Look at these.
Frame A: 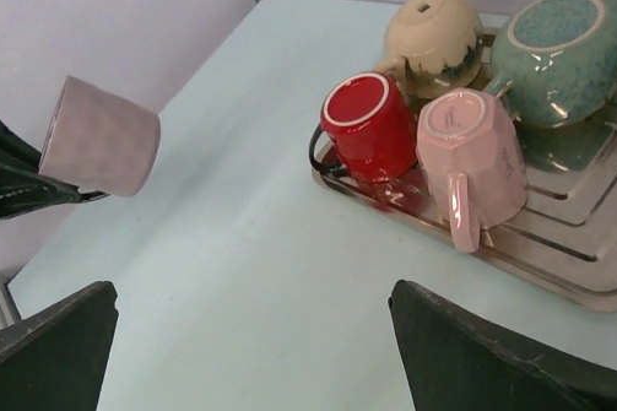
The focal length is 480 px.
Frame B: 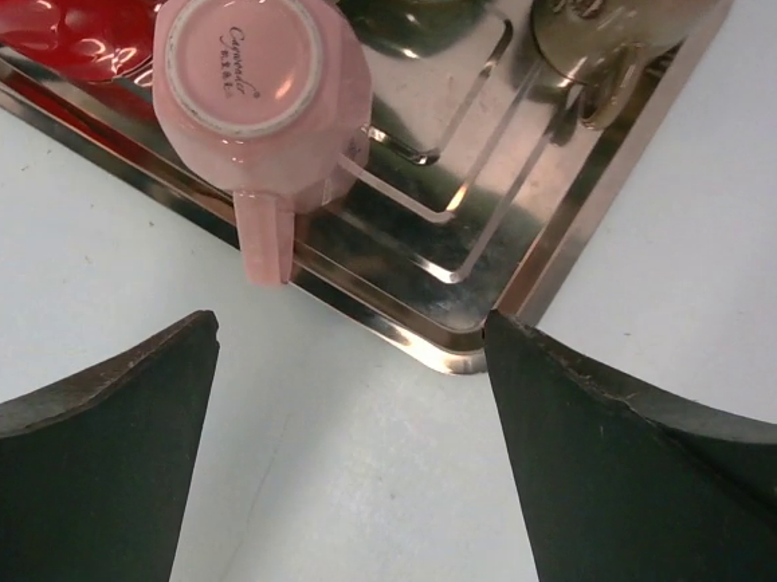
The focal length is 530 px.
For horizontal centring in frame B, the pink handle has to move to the right.
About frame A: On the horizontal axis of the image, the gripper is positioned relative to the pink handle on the left.
